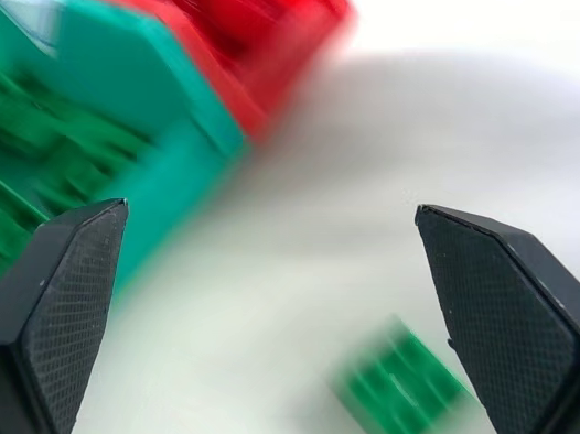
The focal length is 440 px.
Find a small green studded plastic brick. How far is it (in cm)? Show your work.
Location: (398, 389)
Edge pixels: (361, 424), (435, 358)
Apparent size = sqrt((435 - 361)^2 + (424 - 358)^2) = 99 px
Physical size ≈ 3.2 cm
Depth = focal length * physical size / apparent size = 440 * 3.2 / 99 = 14.2 cm
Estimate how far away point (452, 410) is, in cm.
13.4
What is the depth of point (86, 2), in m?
0.18
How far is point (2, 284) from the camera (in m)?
0.06
